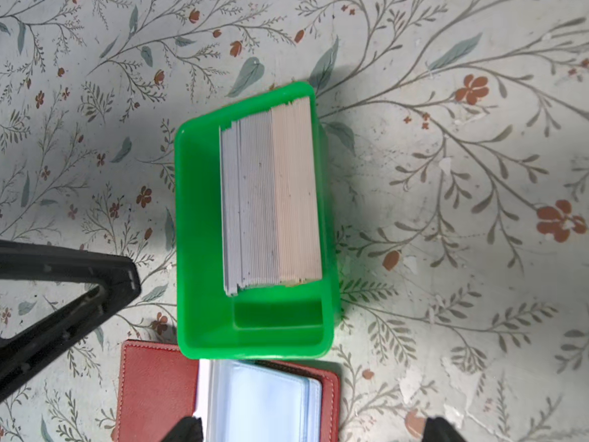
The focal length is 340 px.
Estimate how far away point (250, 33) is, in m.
0.244
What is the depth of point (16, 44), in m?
0.383
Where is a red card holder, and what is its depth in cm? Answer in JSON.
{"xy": [157, 373], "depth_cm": 23.3}
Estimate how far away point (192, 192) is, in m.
0.204
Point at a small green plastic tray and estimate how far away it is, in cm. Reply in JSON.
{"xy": [275, 321], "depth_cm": 21.5}
